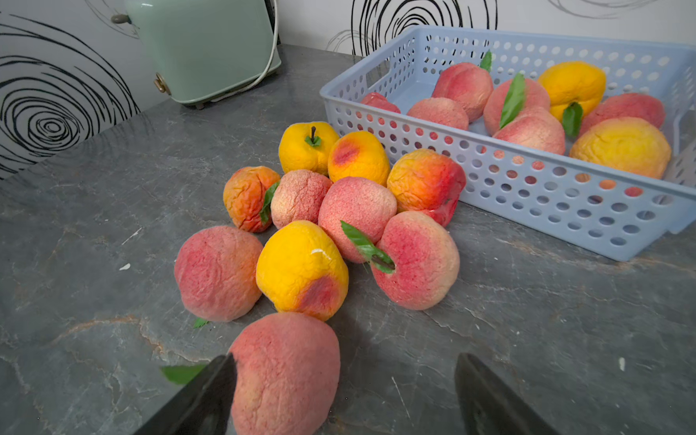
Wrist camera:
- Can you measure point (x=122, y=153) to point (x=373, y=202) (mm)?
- 472mm.
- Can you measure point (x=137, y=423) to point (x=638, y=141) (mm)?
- 446mm.
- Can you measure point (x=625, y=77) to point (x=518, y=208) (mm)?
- 242mm.
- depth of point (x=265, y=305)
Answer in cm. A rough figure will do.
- 24cm.
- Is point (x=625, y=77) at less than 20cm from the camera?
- No.
